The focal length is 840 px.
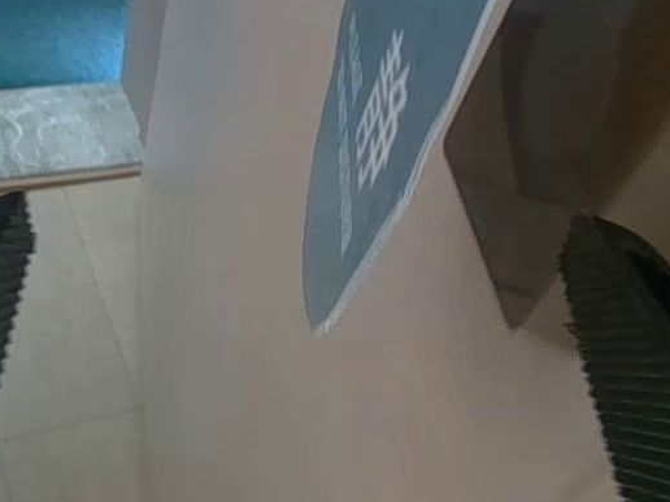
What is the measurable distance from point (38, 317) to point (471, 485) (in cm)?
103.8

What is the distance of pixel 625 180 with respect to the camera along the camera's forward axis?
0.175 metres

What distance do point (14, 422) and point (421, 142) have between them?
105.0 centimetres

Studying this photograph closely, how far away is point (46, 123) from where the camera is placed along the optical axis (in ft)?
4.671

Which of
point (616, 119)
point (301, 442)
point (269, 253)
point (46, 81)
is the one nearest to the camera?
point (616, 119)

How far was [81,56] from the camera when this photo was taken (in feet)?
5.249

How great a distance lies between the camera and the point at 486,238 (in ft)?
0.747

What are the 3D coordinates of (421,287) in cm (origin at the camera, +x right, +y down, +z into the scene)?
(2.8, 1.3, 29.3)

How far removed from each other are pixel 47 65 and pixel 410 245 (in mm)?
1424

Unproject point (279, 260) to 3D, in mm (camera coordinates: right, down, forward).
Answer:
(-33, 6, 478)

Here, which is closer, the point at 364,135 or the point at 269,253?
the point at 364,135

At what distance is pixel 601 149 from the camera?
0.182m

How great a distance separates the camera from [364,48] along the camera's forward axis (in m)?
0.188

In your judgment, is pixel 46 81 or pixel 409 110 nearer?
pixel 409 110

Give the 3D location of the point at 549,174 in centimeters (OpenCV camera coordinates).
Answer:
(4.8, -1.7, 19.9)

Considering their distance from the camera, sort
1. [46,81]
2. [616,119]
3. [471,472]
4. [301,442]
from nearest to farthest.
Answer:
[616,119] < [471,472] < [301,442] < [46,81]

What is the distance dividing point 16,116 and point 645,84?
1.411 metres

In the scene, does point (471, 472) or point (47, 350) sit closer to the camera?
point (471, 472)

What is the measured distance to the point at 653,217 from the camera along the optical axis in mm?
177

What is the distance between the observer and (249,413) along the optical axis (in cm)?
51.8

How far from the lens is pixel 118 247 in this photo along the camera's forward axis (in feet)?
4.256

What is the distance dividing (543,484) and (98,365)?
3.310 feet

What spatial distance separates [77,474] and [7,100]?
738 mm
